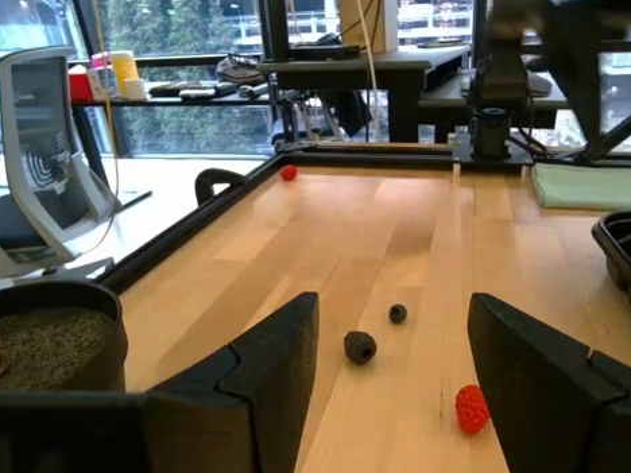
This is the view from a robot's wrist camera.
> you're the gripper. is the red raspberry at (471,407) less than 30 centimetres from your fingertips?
yes
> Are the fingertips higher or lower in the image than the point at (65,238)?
lower
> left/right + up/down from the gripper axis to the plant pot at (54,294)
left: 8 inches; down: 3 inches
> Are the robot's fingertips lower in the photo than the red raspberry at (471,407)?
no
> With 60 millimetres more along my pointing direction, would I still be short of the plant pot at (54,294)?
yes
